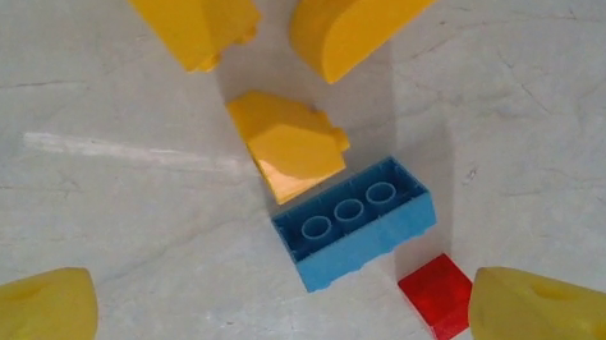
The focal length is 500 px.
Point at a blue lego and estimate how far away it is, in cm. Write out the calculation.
Position in the image: (370, 214)
Edges: (291, 256), (425, 186)
Span in the image = sqrt((425 - 291)^2 + (256 - 186)^2) = 151 px
True span ≈ 6.3 cm
Distance from the camera = focal length * true span / span in the image = 500 * 6.3 / 151 = 20.9 cm
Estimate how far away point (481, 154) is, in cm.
25.4
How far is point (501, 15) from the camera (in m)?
0.224
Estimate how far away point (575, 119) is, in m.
0.269
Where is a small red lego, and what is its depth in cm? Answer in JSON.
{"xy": [437, 288], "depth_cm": 26.0}
